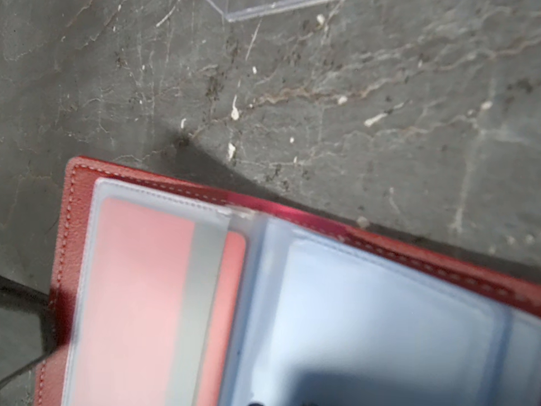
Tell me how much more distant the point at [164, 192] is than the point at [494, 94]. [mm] 37
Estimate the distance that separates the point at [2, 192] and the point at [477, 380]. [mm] 309
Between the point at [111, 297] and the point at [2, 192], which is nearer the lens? point at [111, 297]
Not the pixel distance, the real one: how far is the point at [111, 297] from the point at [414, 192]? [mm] 99
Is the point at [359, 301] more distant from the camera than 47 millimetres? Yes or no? yes
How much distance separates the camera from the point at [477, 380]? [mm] 72
